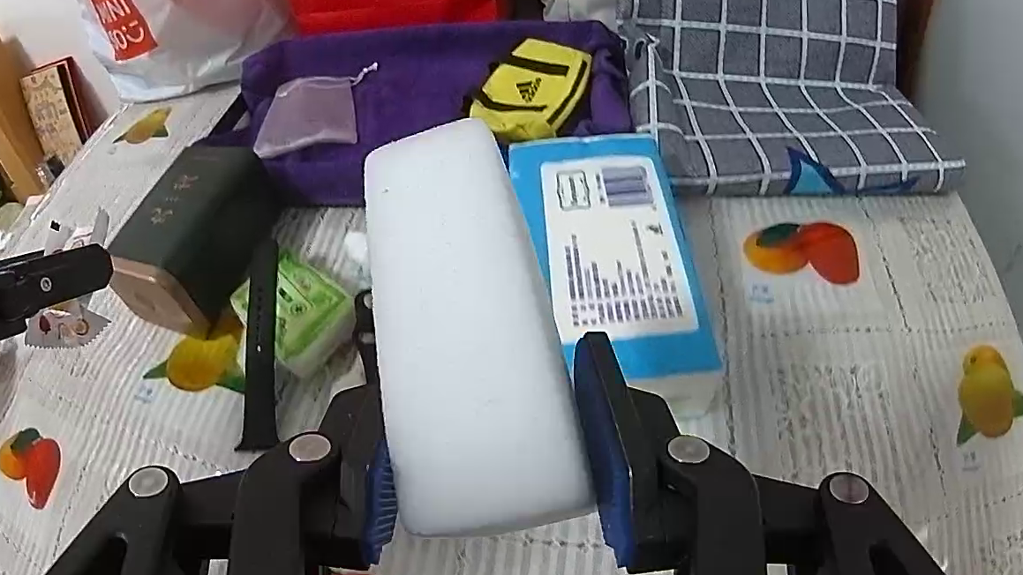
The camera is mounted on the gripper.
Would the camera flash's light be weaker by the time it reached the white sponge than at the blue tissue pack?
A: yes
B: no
B
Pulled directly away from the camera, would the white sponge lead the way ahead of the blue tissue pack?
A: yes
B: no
B
